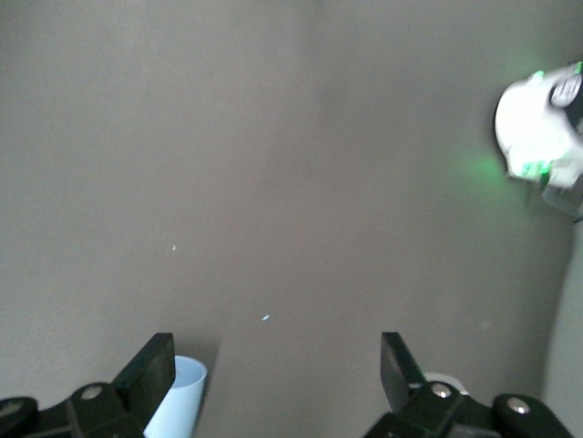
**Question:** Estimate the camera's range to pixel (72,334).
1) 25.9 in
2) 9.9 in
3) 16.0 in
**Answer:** 3

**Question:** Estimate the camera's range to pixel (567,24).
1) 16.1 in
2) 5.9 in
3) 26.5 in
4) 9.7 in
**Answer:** 3

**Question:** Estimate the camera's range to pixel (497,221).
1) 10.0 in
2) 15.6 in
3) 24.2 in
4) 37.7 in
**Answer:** 3

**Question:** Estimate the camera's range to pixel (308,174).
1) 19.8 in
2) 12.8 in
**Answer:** 1

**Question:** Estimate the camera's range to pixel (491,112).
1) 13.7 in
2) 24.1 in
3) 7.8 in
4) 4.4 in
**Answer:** 2

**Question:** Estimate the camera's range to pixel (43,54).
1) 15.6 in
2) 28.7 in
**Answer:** 1

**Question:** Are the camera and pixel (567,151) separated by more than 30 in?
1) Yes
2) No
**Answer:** 2

